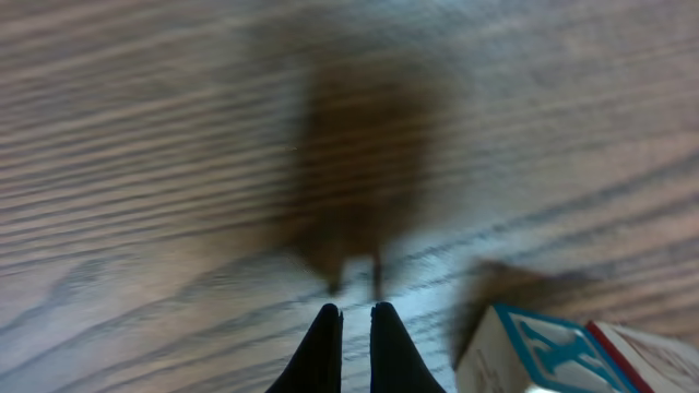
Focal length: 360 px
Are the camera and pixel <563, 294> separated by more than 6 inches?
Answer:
No
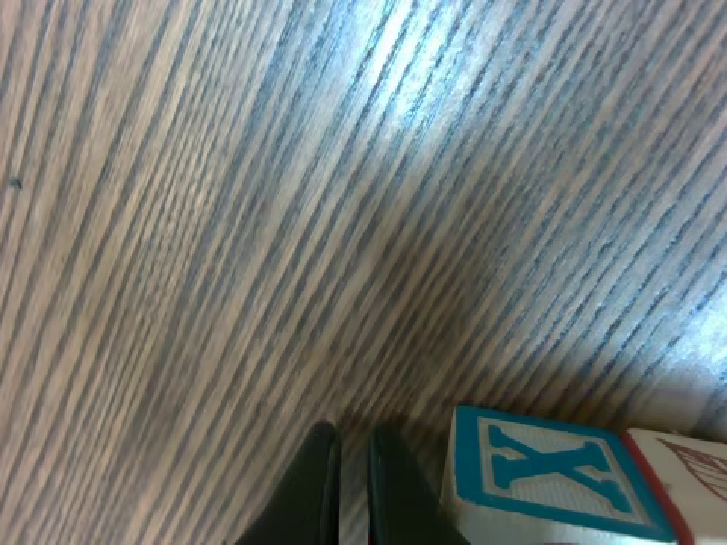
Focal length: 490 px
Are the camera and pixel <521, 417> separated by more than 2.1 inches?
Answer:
Yes
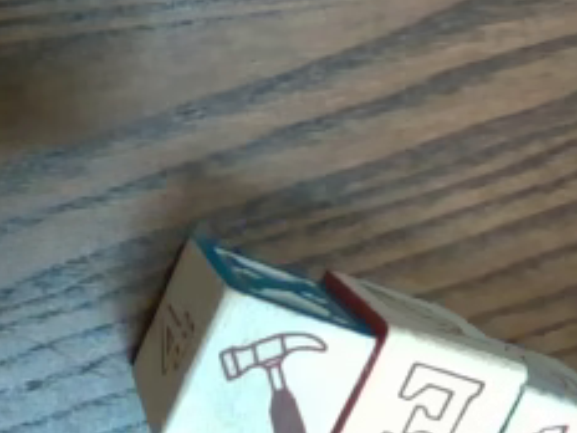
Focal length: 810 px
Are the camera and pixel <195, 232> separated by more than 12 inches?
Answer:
No
